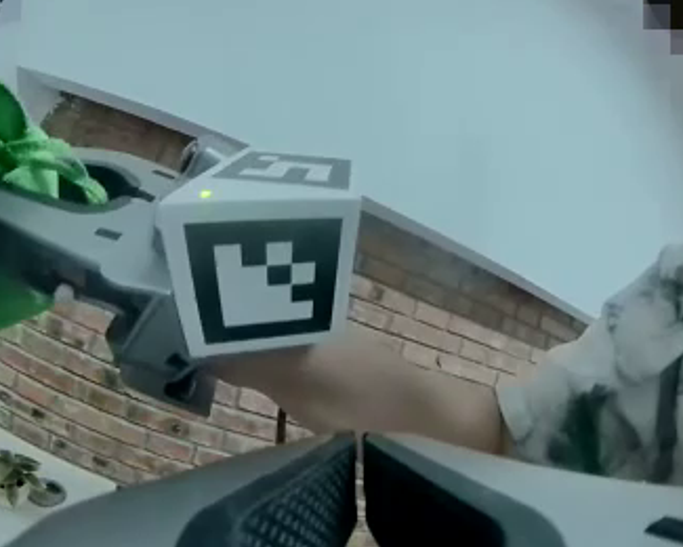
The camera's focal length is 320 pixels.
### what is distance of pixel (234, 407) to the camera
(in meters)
0.707 m

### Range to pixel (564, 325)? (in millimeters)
995 mm

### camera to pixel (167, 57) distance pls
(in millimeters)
555 mm

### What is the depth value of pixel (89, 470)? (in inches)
23.7 in

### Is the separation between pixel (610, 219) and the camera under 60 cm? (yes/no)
no

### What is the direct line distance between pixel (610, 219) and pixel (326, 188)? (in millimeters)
1287 mm

